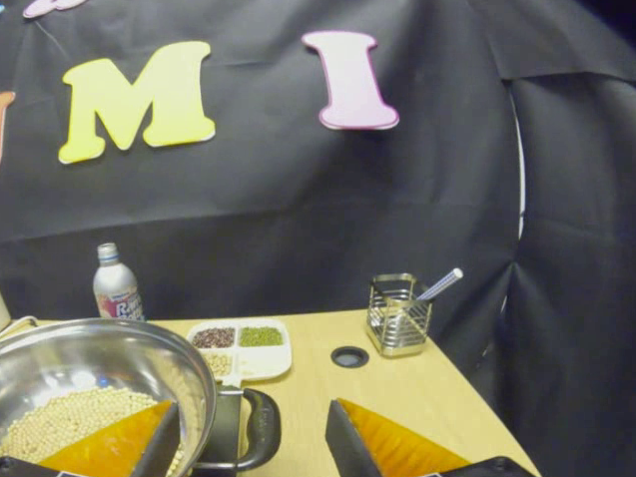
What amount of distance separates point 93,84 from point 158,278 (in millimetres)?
554

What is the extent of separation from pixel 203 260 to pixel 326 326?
1.013ft

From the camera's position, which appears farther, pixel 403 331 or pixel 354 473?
pixel 403 331

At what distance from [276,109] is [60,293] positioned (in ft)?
2.27

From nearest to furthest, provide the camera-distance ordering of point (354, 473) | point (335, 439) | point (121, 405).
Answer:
point (354, 473) → point (335, 439) → point (121, 405)

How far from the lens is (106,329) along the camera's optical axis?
0.833ft

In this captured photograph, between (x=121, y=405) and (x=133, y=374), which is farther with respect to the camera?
(x=133, y=374)

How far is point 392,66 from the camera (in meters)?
0.61

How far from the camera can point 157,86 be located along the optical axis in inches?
22.02

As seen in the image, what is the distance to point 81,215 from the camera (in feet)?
1.85

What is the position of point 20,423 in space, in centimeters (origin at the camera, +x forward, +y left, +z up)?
(15.0, 27.4, -19.2)

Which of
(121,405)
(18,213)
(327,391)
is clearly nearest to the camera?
(121,405)

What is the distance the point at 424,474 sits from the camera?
71 millimetres

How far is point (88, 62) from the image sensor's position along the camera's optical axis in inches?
19.68

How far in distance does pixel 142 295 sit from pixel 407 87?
0.81 m

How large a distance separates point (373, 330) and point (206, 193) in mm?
435

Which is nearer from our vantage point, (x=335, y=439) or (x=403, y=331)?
(x=335, y=439)

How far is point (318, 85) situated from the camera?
60.7 centimetres

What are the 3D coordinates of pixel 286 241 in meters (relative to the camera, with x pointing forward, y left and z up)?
(0.660, 0.065, -0.008)

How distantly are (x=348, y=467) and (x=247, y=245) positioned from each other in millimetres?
587

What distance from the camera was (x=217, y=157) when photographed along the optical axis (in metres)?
0.61

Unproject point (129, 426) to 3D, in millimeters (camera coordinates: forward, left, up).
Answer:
(91, 73, -85)

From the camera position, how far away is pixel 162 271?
2.063 ft
